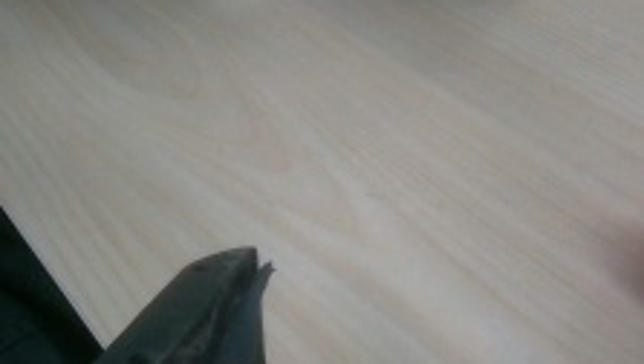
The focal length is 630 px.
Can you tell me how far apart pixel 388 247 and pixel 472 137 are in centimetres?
4.0

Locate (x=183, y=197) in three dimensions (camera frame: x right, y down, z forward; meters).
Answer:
(-0.037, 0.005, 0.176)

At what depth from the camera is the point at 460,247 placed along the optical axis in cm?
14.7

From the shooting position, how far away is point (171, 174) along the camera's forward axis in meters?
0.18

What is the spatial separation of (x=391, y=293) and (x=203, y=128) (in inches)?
3.17

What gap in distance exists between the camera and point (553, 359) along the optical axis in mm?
124

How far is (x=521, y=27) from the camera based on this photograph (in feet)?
0.62

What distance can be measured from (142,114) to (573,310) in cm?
13.8

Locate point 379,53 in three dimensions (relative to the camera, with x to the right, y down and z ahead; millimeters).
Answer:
(18, -39, 196)

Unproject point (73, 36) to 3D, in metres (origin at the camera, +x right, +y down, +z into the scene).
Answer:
(-0.085, -0.050, 0.235)

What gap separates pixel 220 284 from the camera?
87 mm

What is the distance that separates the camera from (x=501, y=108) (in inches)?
6.75

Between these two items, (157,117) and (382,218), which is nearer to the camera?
(382,218)

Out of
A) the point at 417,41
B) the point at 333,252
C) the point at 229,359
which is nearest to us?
the point at 229,359

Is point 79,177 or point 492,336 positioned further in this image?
point 79,177

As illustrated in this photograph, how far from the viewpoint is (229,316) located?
0.281ft

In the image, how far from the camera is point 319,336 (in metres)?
0.14

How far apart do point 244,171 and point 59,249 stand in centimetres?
5.2

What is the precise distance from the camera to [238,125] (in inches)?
7.46

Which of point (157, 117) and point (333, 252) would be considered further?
point (157, 117)

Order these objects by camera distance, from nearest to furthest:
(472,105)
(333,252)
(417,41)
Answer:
(333,252) → (472,105) → (417,41)

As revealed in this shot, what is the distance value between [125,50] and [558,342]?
169 mm

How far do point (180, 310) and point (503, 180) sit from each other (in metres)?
0.10
